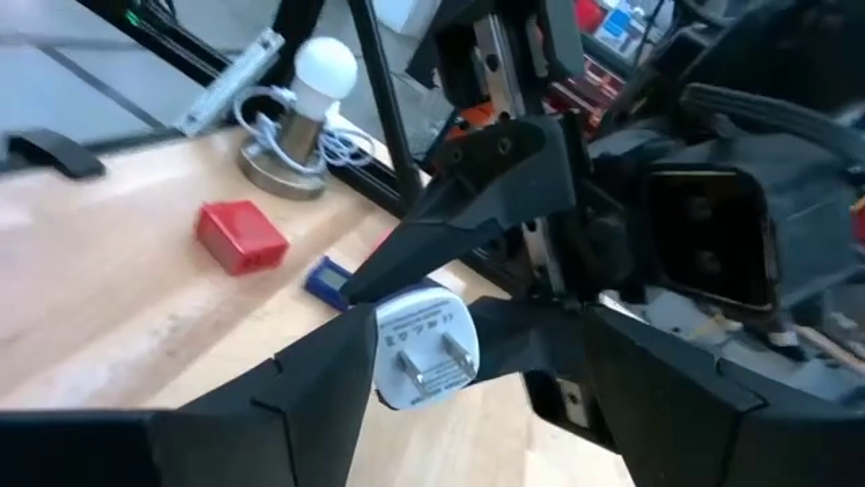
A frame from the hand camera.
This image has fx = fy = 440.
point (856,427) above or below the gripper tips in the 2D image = below
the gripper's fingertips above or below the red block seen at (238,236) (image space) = below
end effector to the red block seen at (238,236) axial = 21.0 cm
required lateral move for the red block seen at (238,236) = left
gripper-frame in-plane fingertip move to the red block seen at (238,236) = left 15.6 cm, down 5.1 cm
